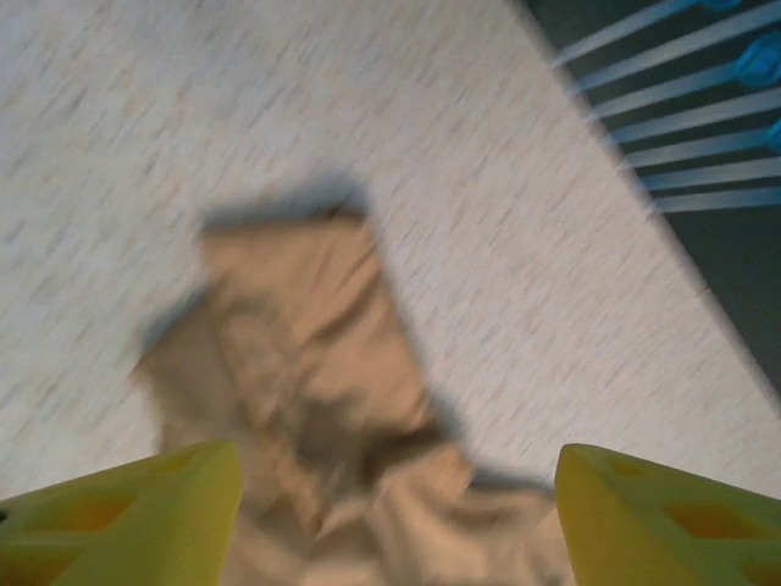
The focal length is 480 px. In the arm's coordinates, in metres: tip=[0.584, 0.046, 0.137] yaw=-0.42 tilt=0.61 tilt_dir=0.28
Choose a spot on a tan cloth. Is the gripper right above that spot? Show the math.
Tan cloth: pixel (291, 363)
Going straight down, the gripper lands at: (264, 351)
Error right in the picture ≈ 0.010 m
Error up in the picture ≈ -0.006 m
Picture right, in the arm's axes = (cos(yaw), sin(yaw)) = (cos(-0.42), sin(-0.42)) = (0.913, -0.408)
Picture up, in the arm's axes = (-sin(yaw), cos(yaw)) = (0.408, 0.913)
Move = error right × picture right + error up × picture up = 0.010 × (0.913, -0.408) + (-0.006) × (0.408, 0.913) = (0.007, -0.010) m
New position = tip + move = (0.584, 0.046) + (0.007, -0.010) = (0.591, 0.036) m
Length of the move = √(0.007² + (-0.010)²) = 0.012 m
Lined up (within 0.02 m)? 0.012 < 0.02, so yes
